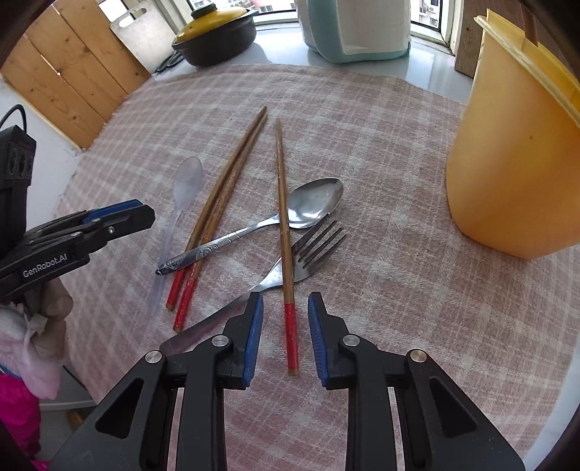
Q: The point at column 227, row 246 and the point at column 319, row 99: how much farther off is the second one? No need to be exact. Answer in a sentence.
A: Compared with the point at column 227, row 246, the point at column 319, row 99 is farther from the lens by 0.03 m.
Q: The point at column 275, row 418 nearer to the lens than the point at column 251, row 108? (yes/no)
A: Yes
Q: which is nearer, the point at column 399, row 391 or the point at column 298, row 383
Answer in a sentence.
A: Checking the point at column 399, row 391 against the point at column 298, row 383, the one with less depth is the point at column 399, row 391.
